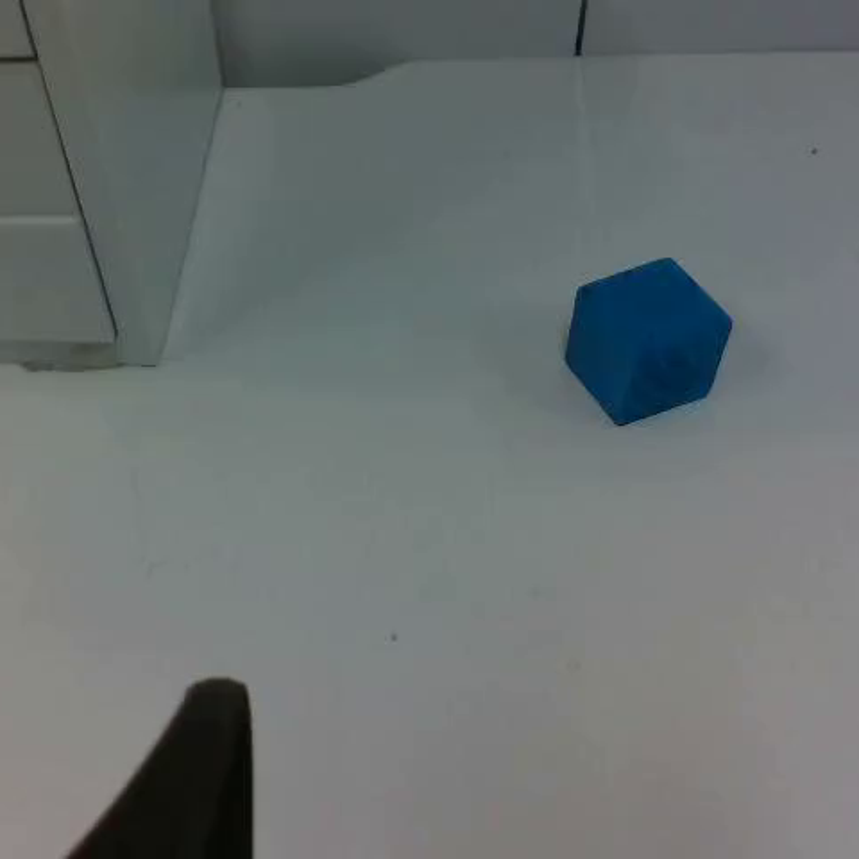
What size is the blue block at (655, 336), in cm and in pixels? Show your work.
Real size ≈ 7.8 cm
Edge pixels: (567, 367), (726, 313)
Size in pixels = √((726 - 567)² + (367 - 313)²) = 168 px
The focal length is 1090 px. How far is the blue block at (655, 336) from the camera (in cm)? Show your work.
Distance from the camera = focal length · real size / size in pixels = 1090 · 7.8 / 168 = 50.6 cm
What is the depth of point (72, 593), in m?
0.478
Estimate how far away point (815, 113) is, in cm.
66.7
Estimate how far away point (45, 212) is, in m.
0.494
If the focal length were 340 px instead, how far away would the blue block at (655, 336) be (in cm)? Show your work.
Distance from the camera = focal length · real size / size in pixels = 340 · 7.8 / 168 = 15.8 cm
